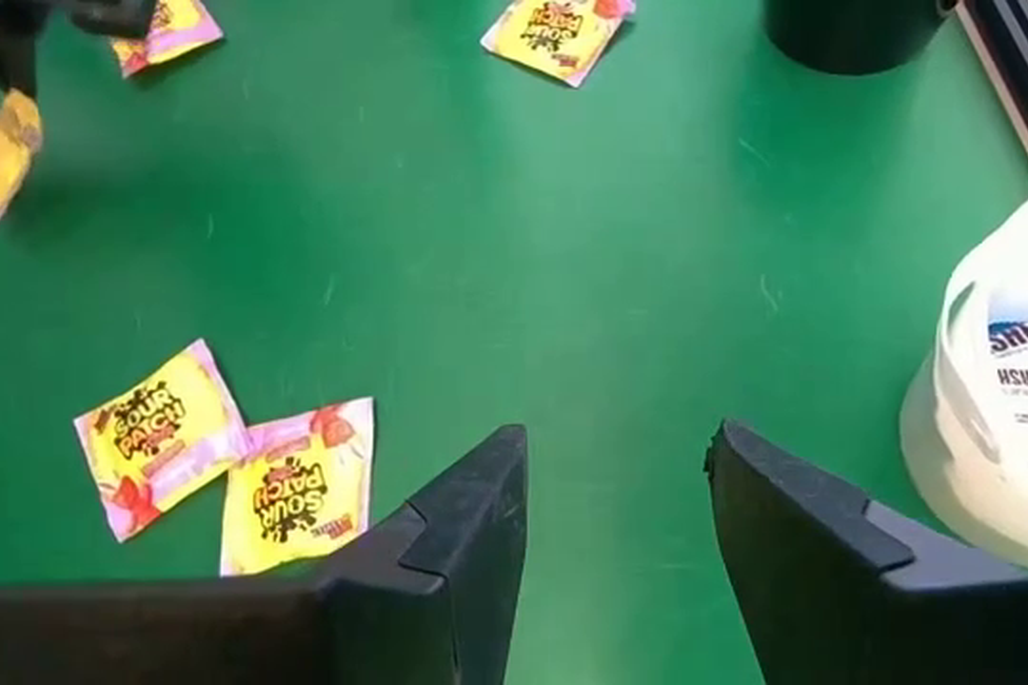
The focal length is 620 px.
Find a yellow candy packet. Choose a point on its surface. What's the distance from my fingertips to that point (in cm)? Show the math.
Where the fingertips would meet: pixel (626, 449), depth ≈ 10.9 cm
Yellow candy packet: pixel (296, 514), depth ≈ 30.3 cm
Forward = object depth - fingertip depth = 30.3 - 10.9 = 19.4 cm
Right of the fingertips ≈ -14.4 cm
Down from the fingertips ≈ 6.6 cm
Total distance = √(forward² + right² + down²) = √(19.4² + (-14.4)² + 6.6²) = 25.0 cm
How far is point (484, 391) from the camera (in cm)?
32.8
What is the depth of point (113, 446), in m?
0.333
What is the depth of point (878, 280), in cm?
32.9
